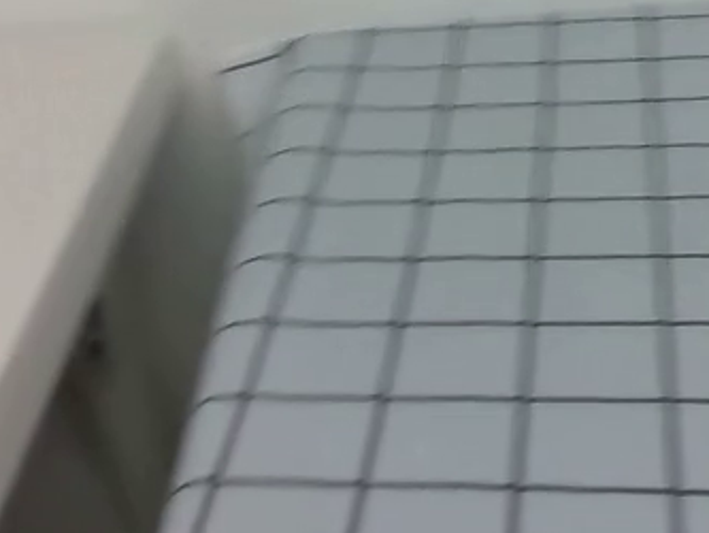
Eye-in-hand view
The z-distance from the camera to the surface at (x=584, y=99) is 0.547 m.
The image puts the surface at (x=226, y=497) at a depth of 0.383 m.
As the crow flies, the surface at (x=584, y=99) to the surface at (x=15, y=133) is 0.252 m.
In camera coordinates, the surface at (x=373, y=199) has a depth of 0.506 m.
The surface at (x=399, y=229) lies at roughly 0.485 m from the camera.
